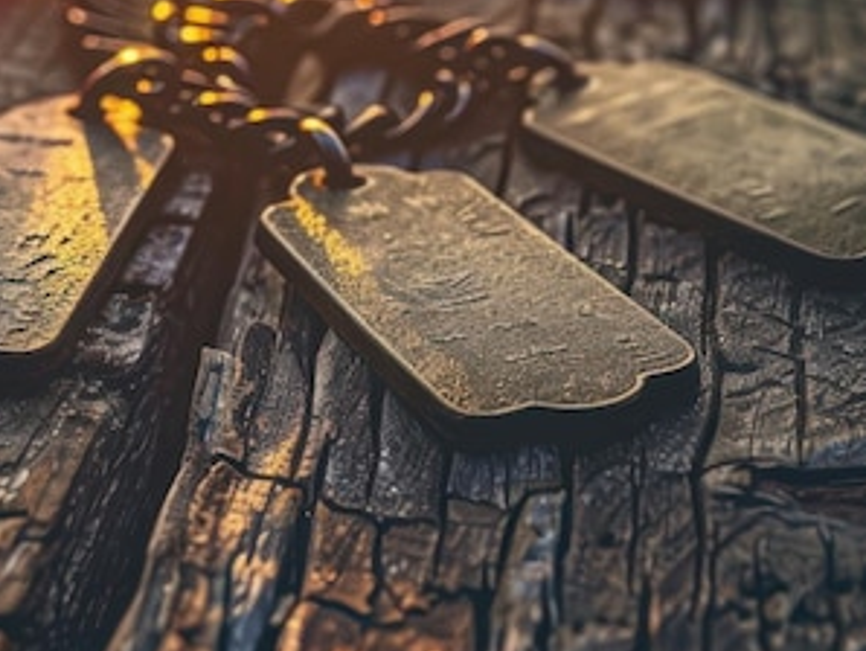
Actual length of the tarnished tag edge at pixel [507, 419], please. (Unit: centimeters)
4 cm
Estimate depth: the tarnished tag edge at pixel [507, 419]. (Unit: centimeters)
25 cm
